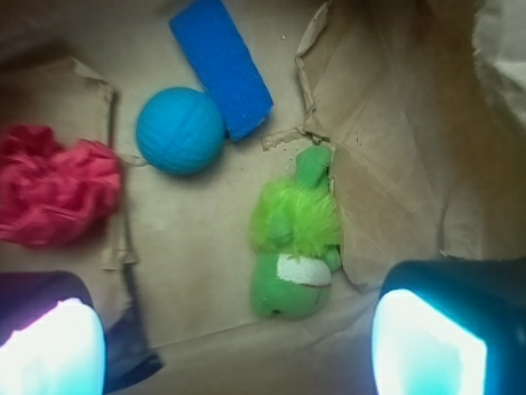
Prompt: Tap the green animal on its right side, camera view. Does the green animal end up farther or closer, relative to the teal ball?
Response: closer

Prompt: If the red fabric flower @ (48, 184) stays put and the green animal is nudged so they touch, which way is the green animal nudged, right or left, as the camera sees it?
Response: left

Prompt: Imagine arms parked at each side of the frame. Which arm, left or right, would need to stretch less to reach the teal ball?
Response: left

